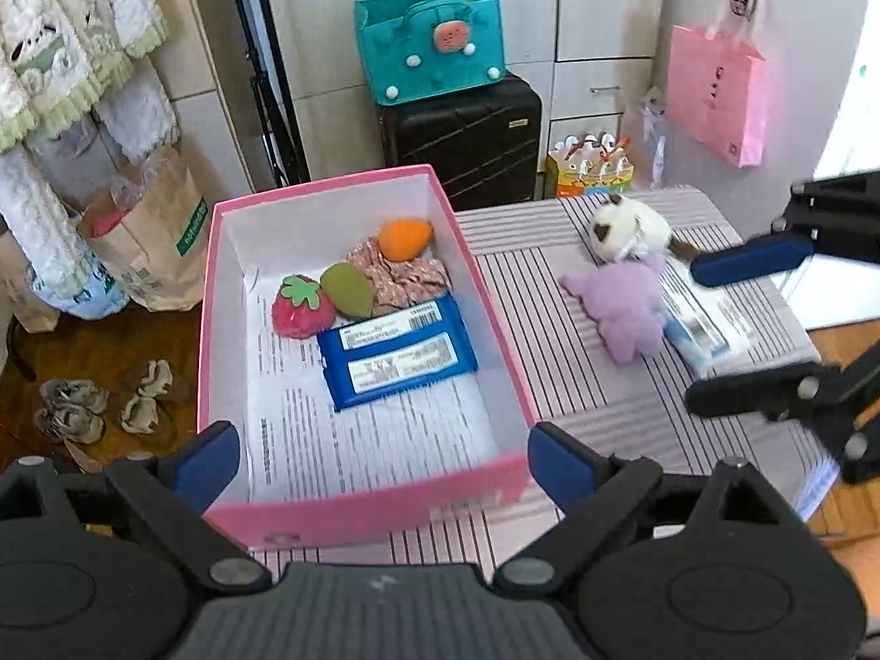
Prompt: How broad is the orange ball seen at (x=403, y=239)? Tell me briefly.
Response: My estimate is 50 mm.

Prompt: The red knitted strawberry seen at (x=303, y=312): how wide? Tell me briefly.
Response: I'd put it at 58 mm.

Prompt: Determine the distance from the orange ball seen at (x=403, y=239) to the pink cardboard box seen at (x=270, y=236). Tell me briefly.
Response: About 130 mm apart.

